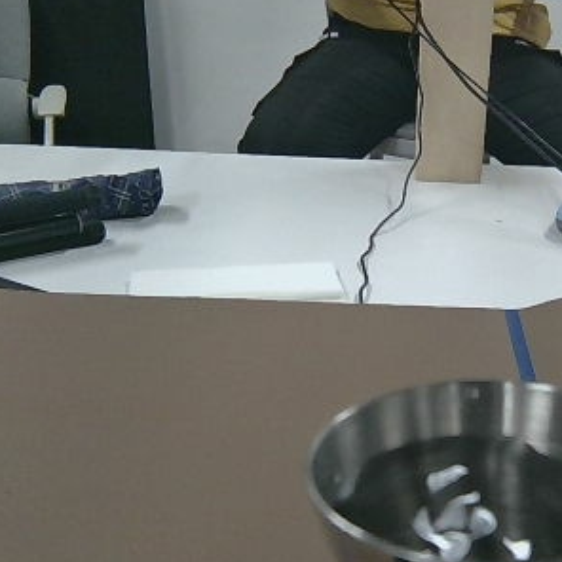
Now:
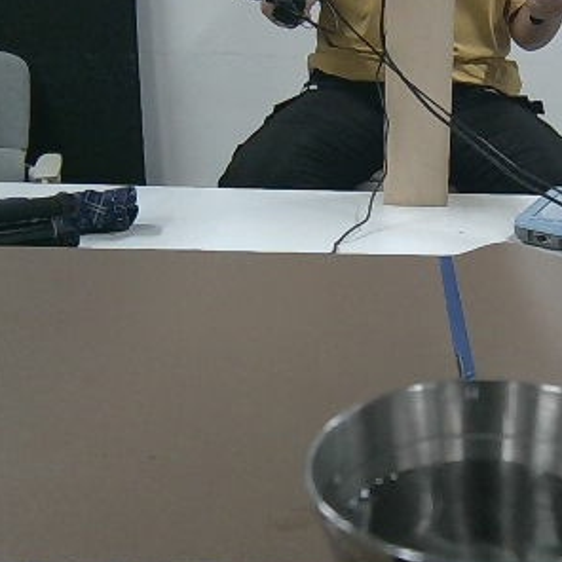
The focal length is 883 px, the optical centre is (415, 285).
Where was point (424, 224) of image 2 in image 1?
[459, 208]
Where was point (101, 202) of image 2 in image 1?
[125, 187]
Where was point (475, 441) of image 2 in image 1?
moved
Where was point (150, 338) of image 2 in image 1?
[219, 445]
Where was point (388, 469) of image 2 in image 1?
moved
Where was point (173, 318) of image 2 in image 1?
[238, 409]
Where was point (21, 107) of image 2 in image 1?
[21, 34]
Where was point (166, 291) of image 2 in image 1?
[224, 366]
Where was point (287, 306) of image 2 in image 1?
[355, 391]
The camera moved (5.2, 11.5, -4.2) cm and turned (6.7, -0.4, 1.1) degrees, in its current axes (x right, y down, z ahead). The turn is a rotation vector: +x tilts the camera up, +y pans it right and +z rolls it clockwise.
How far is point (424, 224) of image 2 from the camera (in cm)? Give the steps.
In image 1: (459, 208)
Lens distortion: small
With the camera's turn undone = (459, 208) rotated by (-6.7, 0.4, -1.1) degrees = (465, 311)
Parallax in y = 311 - 224 = 87 px
Pixels from centre = 311 - 285 = 26 px
Depth = (focal length * move down - pixels from centre * move ahead) / parallax = (883 * 11.5 - 26 * (-4.2)) / 87 = (10154.5 - (-109.2)) / 87 = 10263.7 / 87 = 118.0 cm
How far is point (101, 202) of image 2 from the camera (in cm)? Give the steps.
In image 1: (125, 187)
Lens distortion: small
With the camera's turn undone = (125, 187) rotated by (-6.7, 0.4, -1.1) degrees = (133, 296)
Parallax in y = 296 - 202 = 94 px
Pixels from centre = 296 - 285 = 11 px
Depth = (focal length * move down - pixels from centre * move ahead) / parallax = (883 * 11.5 - 11 * (-4.2)) / 94 = (10154.5 - (-46.2)) / 94 = 10200.7 / 94 = 108.5 cm
